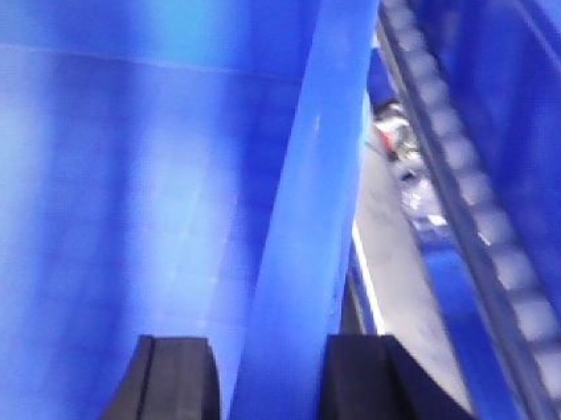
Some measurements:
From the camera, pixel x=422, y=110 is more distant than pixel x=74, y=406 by 23.2cm.
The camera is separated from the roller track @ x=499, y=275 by 41.5cm.
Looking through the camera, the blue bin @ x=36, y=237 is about 32.9cm away.
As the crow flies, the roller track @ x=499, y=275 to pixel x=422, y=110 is 15.9cm.
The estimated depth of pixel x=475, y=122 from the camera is 46.9cm.
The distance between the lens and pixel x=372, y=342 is 10.7cm.
